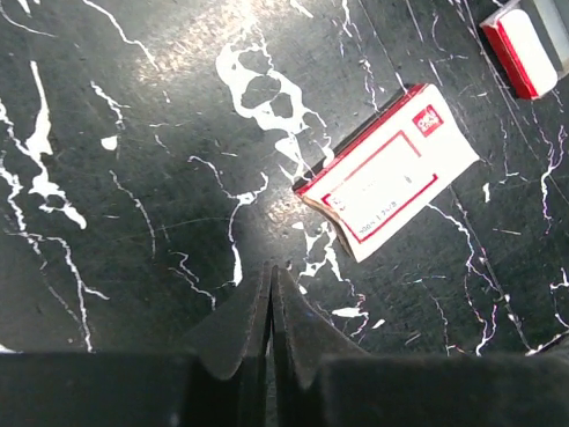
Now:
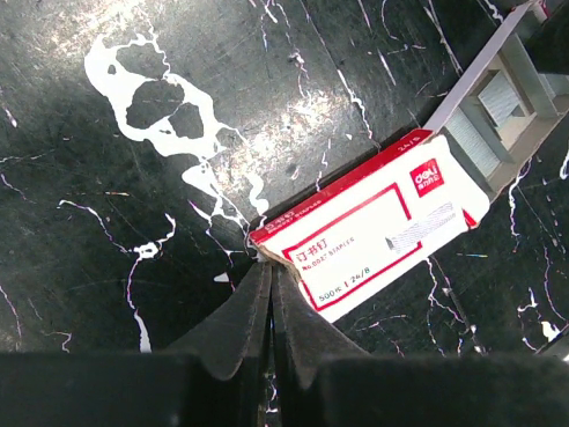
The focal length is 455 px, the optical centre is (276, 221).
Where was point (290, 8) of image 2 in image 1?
[362, 26]
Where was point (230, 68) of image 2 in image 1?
[315, 69]
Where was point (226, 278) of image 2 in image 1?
[301, 226]
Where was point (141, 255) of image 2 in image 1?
[241, 201]
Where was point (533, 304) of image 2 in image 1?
[566, 284]
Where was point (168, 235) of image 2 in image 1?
[261, 188]
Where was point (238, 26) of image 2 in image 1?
[323, 38]
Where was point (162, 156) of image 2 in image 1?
[262, 130]
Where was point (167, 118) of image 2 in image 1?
[268, 102]
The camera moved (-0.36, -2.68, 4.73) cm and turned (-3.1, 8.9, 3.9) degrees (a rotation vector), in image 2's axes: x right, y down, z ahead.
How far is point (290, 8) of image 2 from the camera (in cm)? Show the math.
Same point in image 1: (362, 26)
Lens distortion: small
With the camera's turn undone = (362, 26) rotated by (3.1, -8.9, -3.9) degrees = (277, -4)
Shift in x = 277 − 290 = -13 px
Pixels from centre = 277 − 276 = 1 px
Depth = (focal length × move right − pixels from centre × move ahead) / shift = (455 × (-0.36) − 1 × 4.73) / (-13) = (-163.8 − 4.73) / (-13) = -168.53 / (-13) = 13.0 cm
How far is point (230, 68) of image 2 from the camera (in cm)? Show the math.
Same point in image 1: (315, 69)
Lens distortion: small
With the camera's turn undone = (315, 69) rotated by (3.1, -8.9, -3.9) degrees = (233, 41)
Shift in y = 41 − 68 = -27 px
Pixels from centre = 41 − 221 = -180 px
Depth = (focal length × move down − pixels from centre × move ahead) / shift = (455 × (-2.68) − (-180) × 4.73) / (-27) = (-1219.4 − (-851.4)) / (-27) = -368 / (-27) = 13.6 cm
